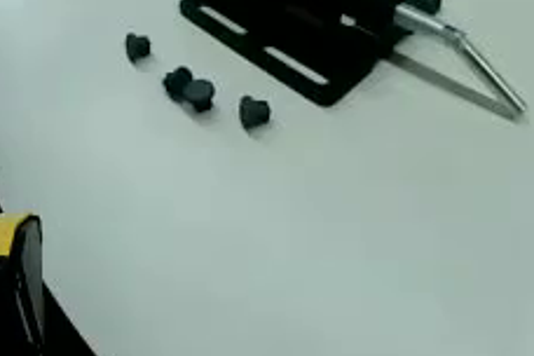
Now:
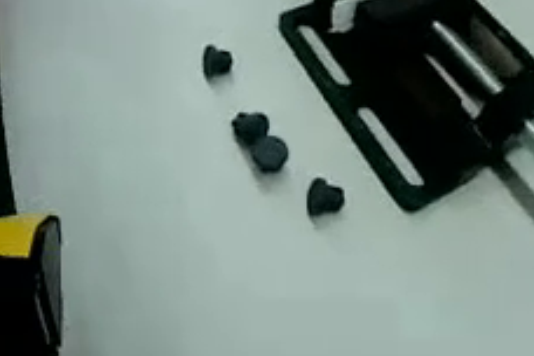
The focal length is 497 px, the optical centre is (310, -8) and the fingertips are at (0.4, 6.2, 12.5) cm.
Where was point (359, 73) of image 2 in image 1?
[254, 22]
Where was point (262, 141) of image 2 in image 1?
[189, 85]
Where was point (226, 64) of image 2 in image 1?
[145, 48]
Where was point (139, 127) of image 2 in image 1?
[85, 111]
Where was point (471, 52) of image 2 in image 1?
out of view
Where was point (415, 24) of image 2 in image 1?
out of view
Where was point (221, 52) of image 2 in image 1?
[139, 38]
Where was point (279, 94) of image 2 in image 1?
[195, 56]
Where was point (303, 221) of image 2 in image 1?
[240, 136]
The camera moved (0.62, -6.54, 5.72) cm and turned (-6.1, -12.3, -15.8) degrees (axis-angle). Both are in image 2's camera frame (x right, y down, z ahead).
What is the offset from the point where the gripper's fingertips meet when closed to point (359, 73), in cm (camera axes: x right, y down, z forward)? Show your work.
Match in image 1: (254, 22)
Lens distortion: small
Without the rotation = (254, 22) rotated by (6.1, 12.3, 15.8) degrees = (361, -32)
Disparity in y = -32 − 73 = -105 px
Pixels from centre = -32 − (-8) = -24 px
Depth = (focal length × move down − pixels from centre × move ahead) ÷ disparity = (497 × (-6.54) − (-24) × 5.72) ÷ (-105) = (-3250.38 − (-137.28)) ÷ (-105) = -3113.1 ÷ (-105) = 29.6 cm
Right of the camera = (x − centre x) × depth ÷ focal length = (359 − 310) × 29.6 ÷ 497 = 2.9 cm
Down from the camera = (y − centre y) × depth ÷ focal length = (73 − (-8)) × 29.6 ÷ 497 = 4.8 cm
Offset = (right, down, depth) − fingertips = (2.9, 4.8, 29.6) − (0.4, 6.2, 12.5) = (2.5, -1.4, 17.1) cm
Is that point where the fingertips would close? no
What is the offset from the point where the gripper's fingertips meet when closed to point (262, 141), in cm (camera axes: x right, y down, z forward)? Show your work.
Match in image 1: (189, 85)
Lens distortion: small
Without the rotation = (189, 85) rotated by (6.1, 12.3, 15.8) degrees = (285, 9)
Disparity in y = 9 − 141 = -132 px
Pixels from centre = 9 − (-8) = 17 px
Depth = (focal length × move down − pixels from centre × move ahead) ÷ disparity = (497 × (-6.54) − 17 × 5.72) ÷ (-132) = (-3250.38 − 97.24) ÷ (-132) = -3347.62 ÷ (-132) = 25.4 cm
Right of the camera ≈ -2.6 cm
Down from the camera ≈ 7.9 cm
Offset = (right, down, depth) − fingertips = (-2.6, 7.9, 25.4) − (0.4, 6.2, 12.5) = (-3.0, 1.7, 12.9) cm
Is that point where the fingertips would close? no
